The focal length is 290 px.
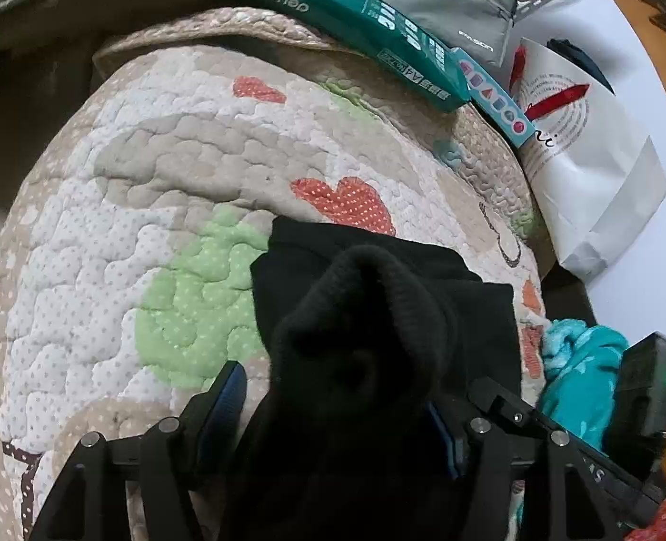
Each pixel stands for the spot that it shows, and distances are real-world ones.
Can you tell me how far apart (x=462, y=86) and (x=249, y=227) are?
34.2 cm

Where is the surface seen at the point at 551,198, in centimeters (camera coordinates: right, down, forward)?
(40.7, -14.1, 42.2)

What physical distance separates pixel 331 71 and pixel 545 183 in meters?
0.429

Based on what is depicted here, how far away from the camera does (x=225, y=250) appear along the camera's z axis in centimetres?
13.5

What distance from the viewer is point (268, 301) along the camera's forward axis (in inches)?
5.25

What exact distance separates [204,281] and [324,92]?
0.248 meters

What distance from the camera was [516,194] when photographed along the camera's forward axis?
0.458 meters

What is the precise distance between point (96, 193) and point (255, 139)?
104mm

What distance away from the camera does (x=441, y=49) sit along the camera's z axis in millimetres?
305

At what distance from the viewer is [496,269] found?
1.099 feet

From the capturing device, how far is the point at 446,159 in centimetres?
38.6

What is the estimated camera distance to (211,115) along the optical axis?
161 mm

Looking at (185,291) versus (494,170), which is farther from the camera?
(494,170)

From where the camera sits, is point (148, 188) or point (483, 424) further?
point (148, 188)

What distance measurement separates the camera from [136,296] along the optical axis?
10.3 cm

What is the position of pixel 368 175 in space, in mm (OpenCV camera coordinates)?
(30, -78, 233)

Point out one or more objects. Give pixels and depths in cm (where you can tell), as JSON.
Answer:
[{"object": "black pants", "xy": [373, 311]}, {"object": "blue toy box", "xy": [497, 101], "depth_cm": 39.0}, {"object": "white paper bag", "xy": [587, 168]}, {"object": "grey bag", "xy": [445, 5]}, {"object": "teal cloth", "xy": [578, 377]}, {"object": "green packet", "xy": [350, 30]}]

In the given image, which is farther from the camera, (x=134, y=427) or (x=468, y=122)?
(x=468, y=122)
